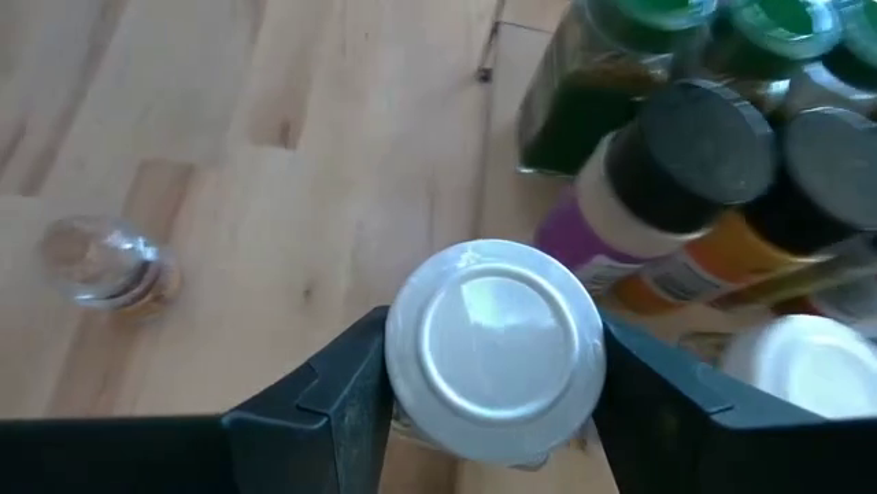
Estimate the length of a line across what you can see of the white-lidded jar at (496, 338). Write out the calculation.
True span ≈ 4.2 cm
Edges: (478, 460), (512, 242)
Apparent span = sqrt((512 - 478)^2 + (460 - 242)^2) = 221 px
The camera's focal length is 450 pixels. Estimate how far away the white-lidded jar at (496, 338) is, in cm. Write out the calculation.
Distance from the camera = focal length * true span / apparent span = 450 * 4.2 / 221 = 8.6 cm
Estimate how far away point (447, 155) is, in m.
0.302
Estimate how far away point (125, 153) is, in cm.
26.6
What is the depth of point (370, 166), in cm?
28.9
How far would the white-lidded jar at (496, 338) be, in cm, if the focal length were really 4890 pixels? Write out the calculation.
Distance from the camera = focal length * true span / apparent span = 4890 * 4.2 / 221 = 92.9 cm
